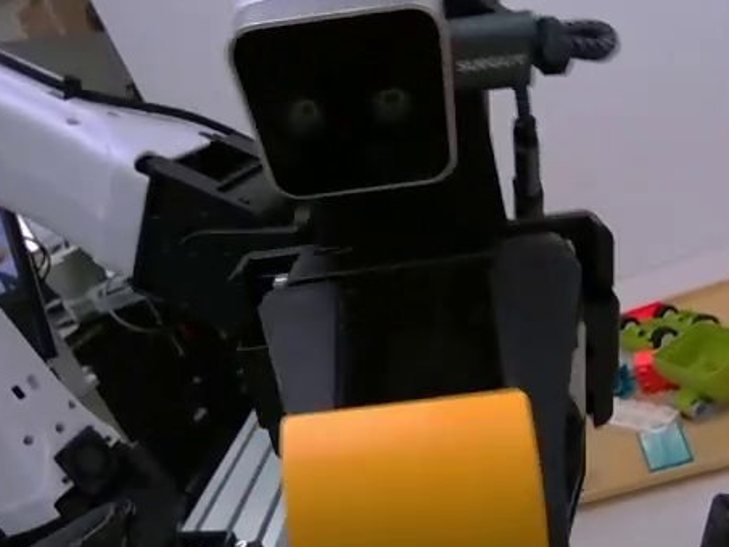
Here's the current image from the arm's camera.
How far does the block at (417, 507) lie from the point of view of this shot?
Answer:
approx. 7.3 cm
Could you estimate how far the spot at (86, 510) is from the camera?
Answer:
approx. 36.1 cm
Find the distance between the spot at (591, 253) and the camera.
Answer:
approx. 16.1 cm
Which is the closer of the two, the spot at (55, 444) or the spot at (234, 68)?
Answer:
the spot at (234, 68)
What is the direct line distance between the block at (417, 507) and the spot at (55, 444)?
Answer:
approx. 34.4 cm
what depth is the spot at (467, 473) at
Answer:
approx. 7.3 cm
